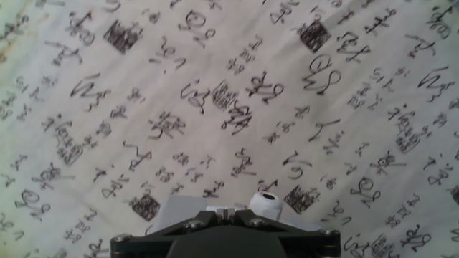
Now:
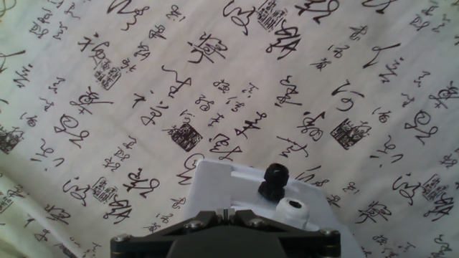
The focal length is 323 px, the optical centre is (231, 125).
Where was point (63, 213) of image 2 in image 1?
out of view
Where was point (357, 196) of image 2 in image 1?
hidden
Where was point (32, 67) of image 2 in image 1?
out of view
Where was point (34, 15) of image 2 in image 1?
out of view
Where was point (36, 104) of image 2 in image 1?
out of view
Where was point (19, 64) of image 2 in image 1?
out of view
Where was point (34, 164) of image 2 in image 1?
out of view
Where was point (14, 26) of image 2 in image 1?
out of view
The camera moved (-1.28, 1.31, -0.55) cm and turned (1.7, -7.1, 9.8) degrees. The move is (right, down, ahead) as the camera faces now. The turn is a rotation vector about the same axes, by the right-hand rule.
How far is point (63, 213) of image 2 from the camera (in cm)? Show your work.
In image 1: out of view, so can't triangulate
Estimated depth ≈ 42.6 cm
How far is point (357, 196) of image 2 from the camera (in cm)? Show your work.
In image 1: hidden, so can't triangulate
Estimated depth ≈ 41.0 cm
